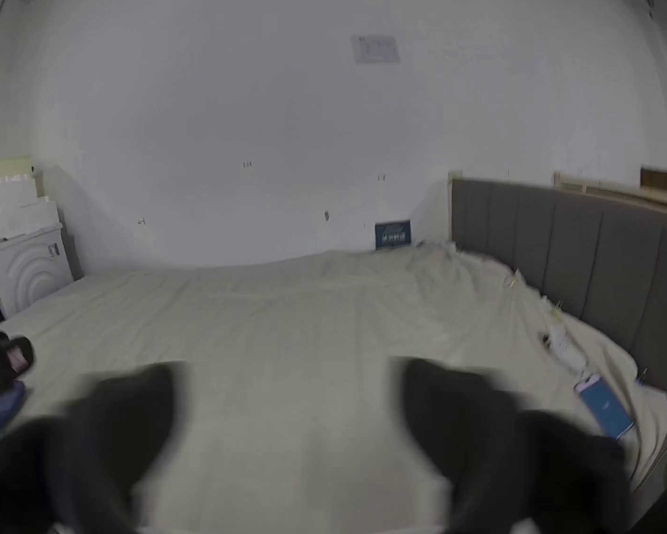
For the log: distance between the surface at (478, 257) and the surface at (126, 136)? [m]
1.703
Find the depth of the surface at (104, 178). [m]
1.043
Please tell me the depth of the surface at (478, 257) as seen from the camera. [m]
0.871
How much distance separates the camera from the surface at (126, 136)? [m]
0.988
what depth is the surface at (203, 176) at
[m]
1.105
